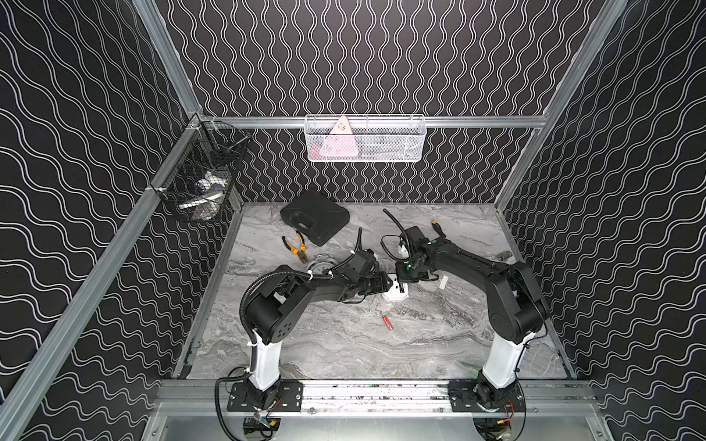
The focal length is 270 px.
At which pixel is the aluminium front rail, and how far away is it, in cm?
(322, 399), 76.9 cm
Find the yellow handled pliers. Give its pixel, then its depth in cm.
(301, 253), 105.5 cm
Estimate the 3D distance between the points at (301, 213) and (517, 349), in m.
0.842
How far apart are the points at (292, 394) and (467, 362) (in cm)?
51.8
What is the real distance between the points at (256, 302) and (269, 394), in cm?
28.3
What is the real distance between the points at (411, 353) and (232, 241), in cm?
80.4
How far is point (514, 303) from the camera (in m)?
0.520
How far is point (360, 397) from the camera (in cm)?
77.0
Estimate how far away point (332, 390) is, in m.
0.779
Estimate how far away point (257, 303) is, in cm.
52.5
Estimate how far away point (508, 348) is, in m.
0.550
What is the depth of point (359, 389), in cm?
77.9
